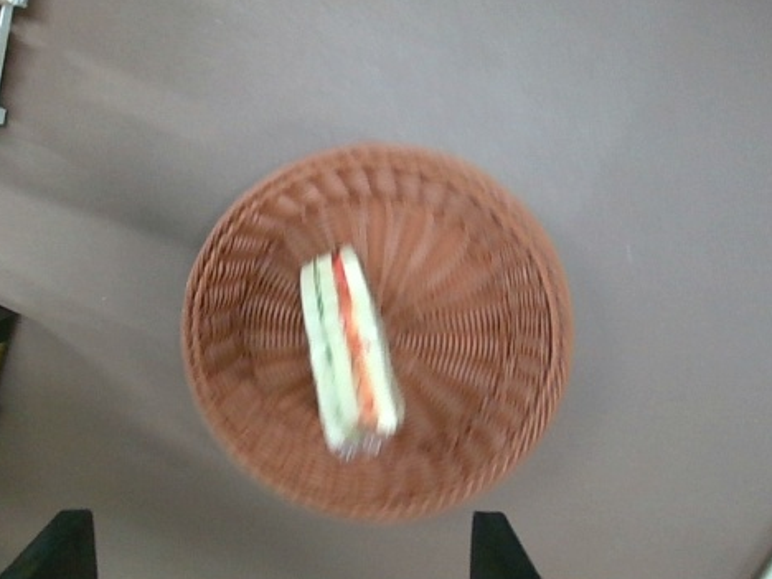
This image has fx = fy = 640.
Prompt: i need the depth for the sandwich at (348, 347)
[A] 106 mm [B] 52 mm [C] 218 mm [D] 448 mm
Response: [D] 448 mm

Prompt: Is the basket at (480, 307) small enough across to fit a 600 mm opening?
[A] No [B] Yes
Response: [B] Yes

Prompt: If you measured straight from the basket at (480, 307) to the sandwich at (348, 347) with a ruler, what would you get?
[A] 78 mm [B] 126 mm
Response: [B] 126 mm

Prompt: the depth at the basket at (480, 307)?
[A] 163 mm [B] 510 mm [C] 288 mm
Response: [B] 510 mm

